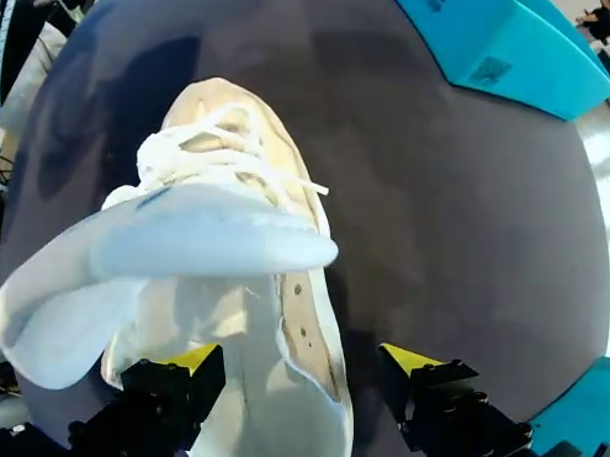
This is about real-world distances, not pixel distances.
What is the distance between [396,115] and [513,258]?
0.177 metres

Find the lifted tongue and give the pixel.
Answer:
(175, 245)

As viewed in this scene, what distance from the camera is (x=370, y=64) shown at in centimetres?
22.6

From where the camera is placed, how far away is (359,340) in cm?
17.7

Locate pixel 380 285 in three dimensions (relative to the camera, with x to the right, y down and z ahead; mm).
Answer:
(56, 42, 185)

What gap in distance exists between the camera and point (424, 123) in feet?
0.701

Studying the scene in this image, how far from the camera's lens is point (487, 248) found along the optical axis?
0.633 ft

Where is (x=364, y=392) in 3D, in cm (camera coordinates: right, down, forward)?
(4.7, 12.6, 16.9)

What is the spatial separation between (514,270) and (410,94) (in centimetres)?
20.0

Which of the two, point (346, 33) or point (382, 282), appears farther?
point (346, 33)

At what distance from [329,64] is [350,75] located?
0.081ft

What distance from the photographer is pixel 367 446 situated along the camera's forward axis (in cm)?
15.8

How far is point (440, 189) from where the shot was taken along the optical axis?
201 millimetres

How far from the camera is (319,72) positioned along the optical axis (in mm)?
222

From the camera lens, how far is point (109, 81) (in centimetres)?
22.4

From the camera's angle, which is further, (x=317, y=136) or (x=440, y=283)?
(x=317, y=136)

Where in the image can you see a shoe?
[260, 320]

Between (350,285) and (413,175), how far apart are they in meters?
0.106

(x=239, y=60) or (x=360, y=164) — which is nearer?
(x=360, y=164)
